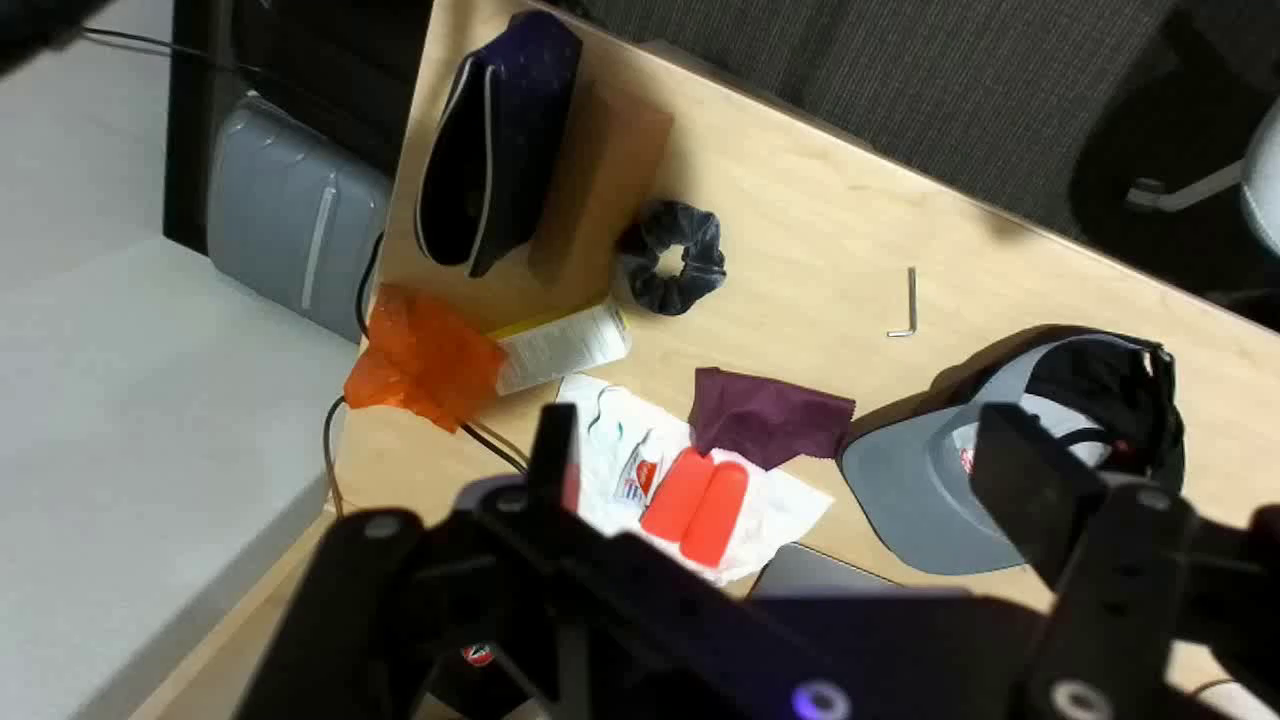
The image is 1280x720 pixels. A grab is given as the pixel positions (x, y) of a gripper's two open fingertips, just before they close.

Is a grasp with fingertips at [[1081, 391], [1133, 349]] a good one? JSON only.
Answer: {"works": false, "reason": "too_narrow"}

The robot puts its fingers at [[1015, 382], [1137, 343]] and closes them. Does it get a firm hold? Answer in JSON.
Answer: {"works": false, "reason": "finger_hits_object"}

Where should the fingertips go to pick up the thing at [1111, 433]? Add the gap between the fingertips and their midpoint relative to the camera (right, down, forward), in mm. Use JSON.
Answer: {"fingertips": [[1061, 410], [1155, 327]], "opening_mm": 90, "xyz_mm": [358, 7, 569]}

